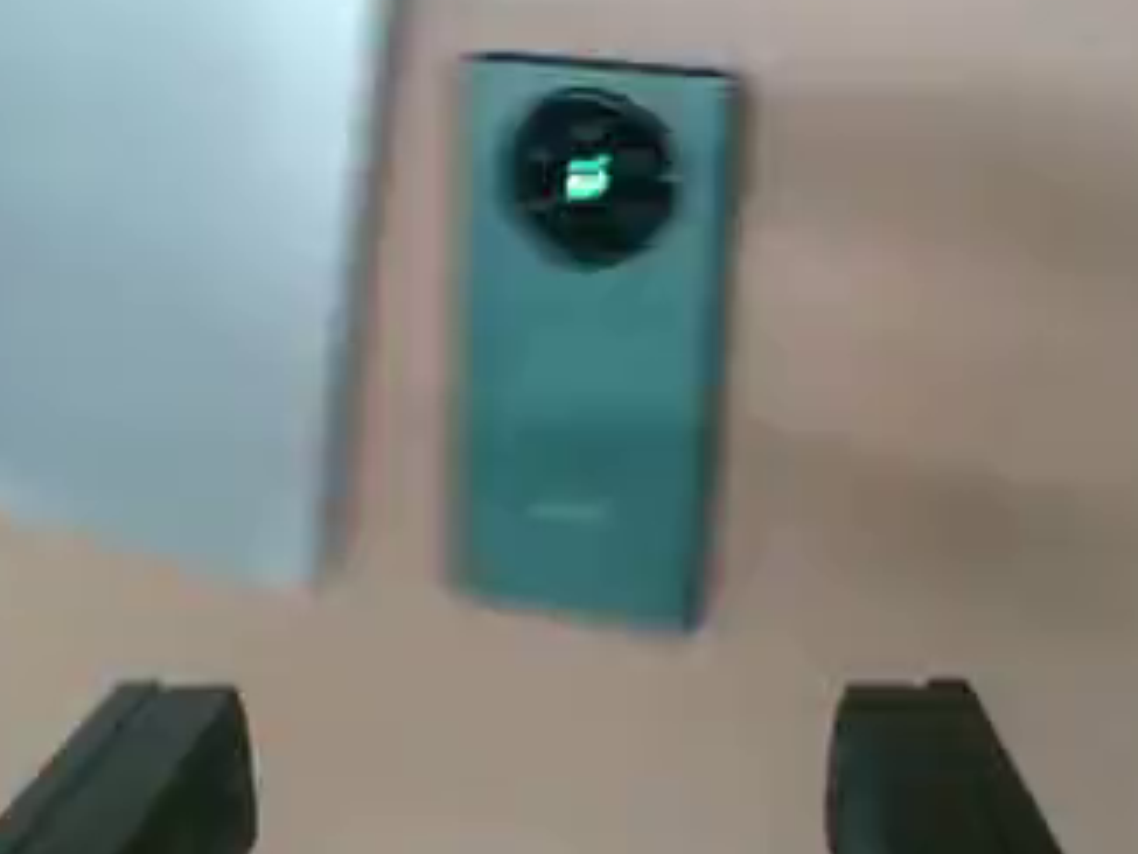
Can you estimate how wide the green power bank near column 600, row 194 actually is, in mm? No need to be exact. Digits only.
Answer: 71
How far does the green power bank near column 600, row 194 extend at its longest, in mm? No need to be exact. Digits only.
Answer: 152
